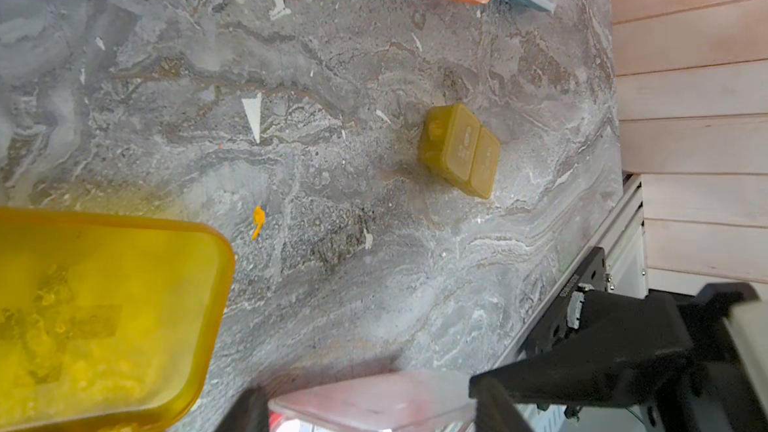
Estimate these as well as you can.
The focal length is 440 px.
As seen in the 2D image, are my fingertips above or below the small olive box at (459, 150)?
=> In the 2D image, the fingertips are below the small olive box at (459, 150).
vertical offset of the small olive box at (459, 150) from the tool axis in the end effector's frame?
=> You'd move 0.029m down.
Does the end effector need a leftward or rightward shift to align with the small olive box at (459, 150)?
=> I'd say right.
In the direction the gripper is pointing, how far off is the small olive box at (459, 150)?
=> 0.172m ahead.
